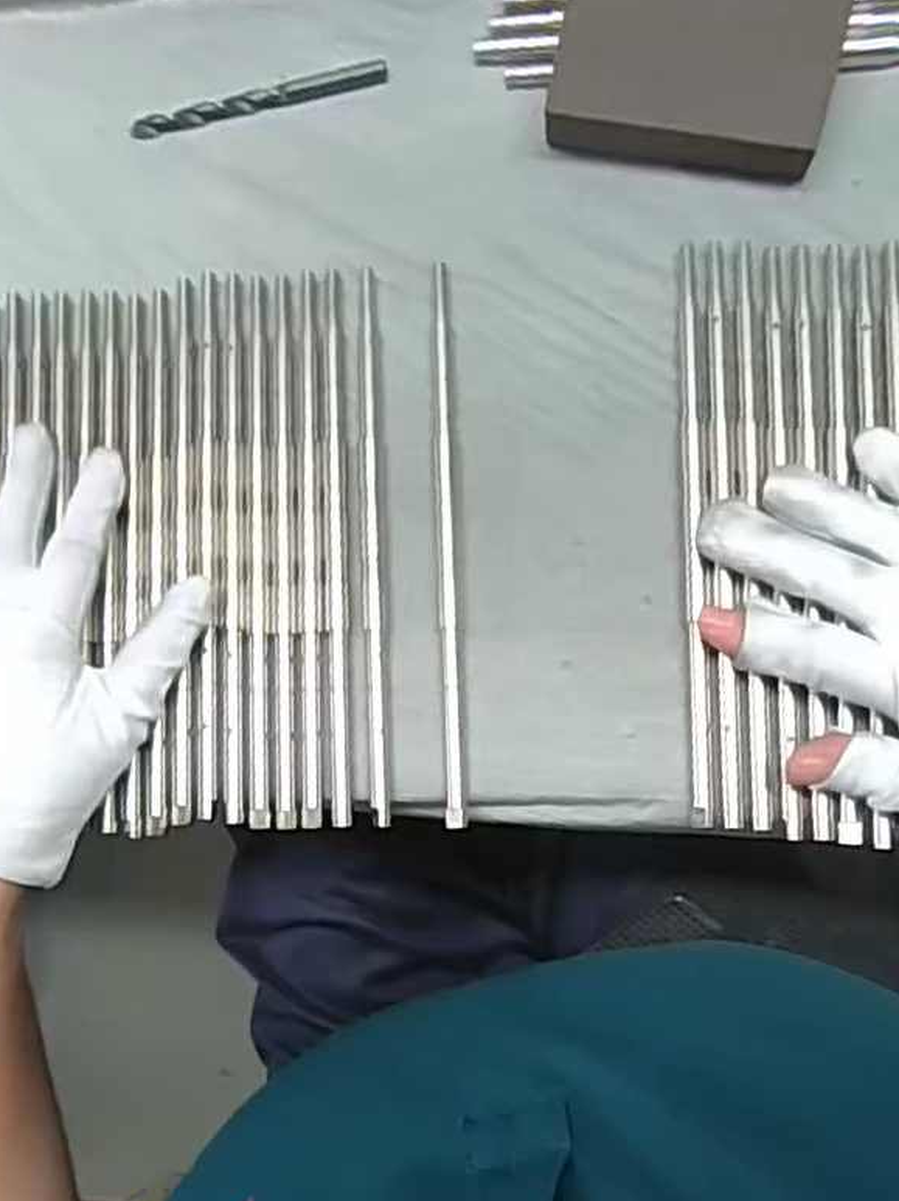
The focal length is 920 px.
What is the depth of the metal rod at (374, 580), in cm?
34.7
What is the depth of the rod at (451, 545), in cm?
34.1
